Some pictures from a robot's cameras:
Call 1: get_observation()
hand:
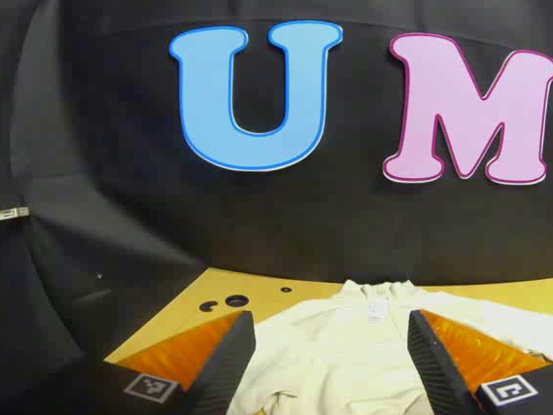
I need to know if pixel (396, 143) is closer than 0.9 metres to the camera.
Yep
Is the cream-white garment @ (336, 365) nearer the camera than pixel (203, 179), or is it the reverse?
The cream-white garment @ (336, 365)
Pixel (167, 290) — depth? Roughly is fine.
About 0.82 metres
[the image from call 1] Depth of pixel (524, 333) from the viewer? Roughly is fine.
About 0.43 metres
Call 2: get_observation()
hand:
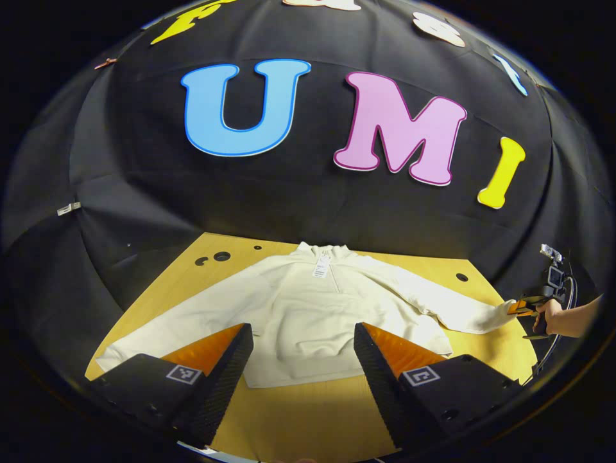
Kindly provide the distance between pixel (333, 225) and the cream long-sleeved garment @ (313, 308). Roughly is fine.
About 0.31 metres
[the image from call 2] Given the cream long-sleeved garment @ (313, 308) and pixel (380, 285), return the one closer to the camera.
The cream long-sleeved garment @ (313, 308)
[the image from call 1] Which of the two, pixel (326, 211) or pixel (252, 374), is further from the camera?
Pixel (326, 211)
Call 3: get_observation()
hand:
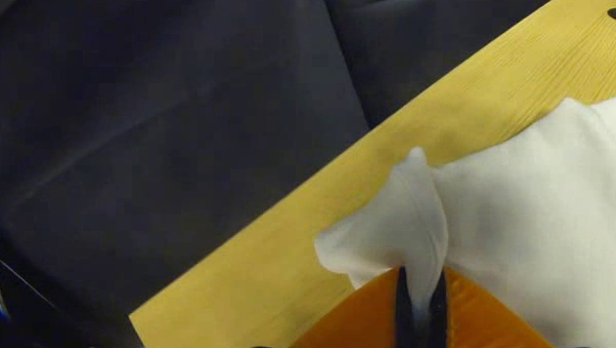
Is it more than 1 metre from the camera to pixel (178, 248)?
Nope
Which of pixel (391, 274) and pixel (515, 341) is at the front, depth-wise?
Pixel (515, 341)
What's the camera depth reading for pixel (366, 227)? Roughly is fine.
About 0.15 metres
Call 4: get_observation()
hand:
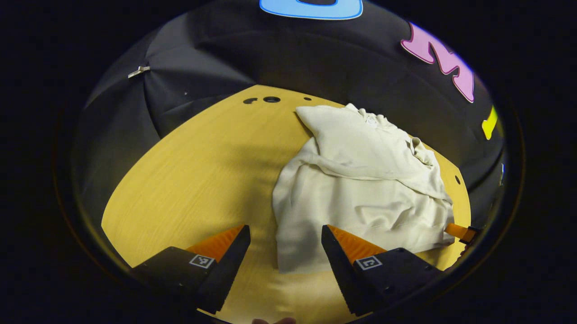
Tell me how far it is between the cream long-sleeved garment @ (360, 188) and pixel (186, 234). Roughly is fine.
About 0.27 metres
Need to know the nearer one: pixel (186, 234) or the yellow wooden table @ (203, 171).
Pixel (186, 234)
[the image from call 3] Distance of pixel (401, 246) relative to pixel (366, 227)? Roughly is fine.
About 0.02 metres
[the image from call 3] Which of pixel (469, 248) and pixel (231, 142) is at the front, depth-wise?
Pixel (469, 248)
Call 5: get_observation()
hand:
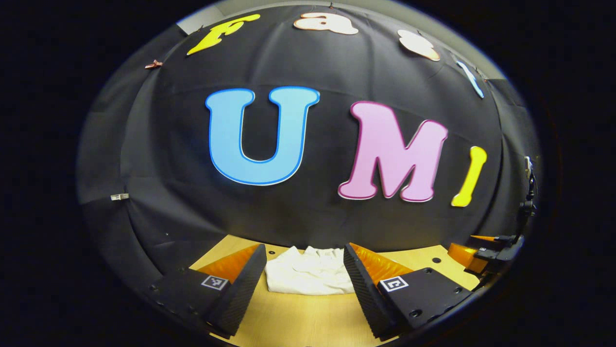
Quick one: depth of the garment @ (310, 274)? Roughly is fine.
About 0.41 metres
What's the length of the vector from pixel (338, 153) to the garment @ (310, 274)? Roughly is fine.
About 0.44 metres
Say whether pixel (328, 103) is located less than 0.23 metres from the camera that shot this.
Nope
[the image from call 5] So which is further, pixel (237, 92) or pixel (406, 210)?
Pixel (406, 210)
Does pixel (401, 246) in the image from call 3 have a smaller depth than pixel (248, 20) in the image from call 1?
Yep
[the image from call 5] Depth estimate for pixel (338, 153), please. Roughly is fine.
About 0.42 metres
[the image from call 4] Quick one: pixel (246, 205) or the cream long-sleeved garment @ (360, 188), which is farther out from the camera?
The cream long-sleeved garment @ (360, 188)
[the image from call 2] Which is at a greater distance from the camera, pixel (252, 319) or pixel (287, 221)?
Pixel (287, 221)
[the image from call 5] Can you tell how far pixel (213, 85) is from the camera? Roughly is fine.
About 0.36 metres
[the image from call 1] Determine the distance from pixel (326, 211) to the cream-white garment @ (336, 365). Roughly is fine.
About 0.36 metres
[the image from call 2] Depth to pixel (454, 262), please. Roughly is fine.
About 0.71 metres
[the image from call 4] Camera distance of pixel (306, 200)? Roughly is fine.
About 0.19 metres
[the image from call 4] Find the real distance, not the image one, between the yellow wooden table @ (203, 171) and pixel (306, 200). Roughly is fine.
About 0.17 metres
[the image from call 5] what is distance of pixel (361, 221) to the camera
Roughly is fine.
About 0.49 metres
